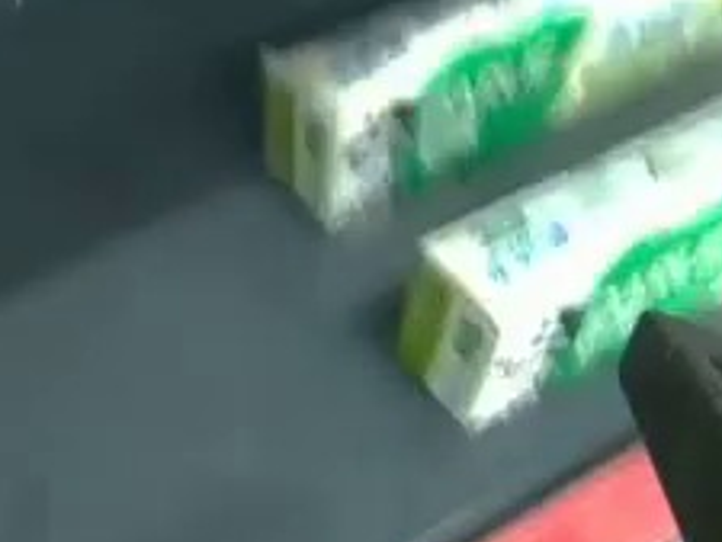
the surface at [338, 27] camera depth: 18.2 in
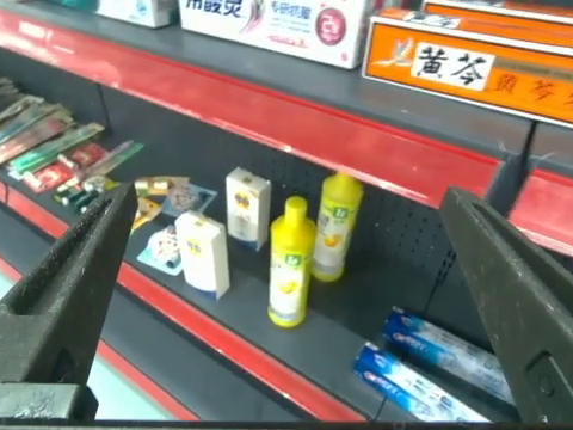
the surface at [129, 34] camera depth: 15.2 in
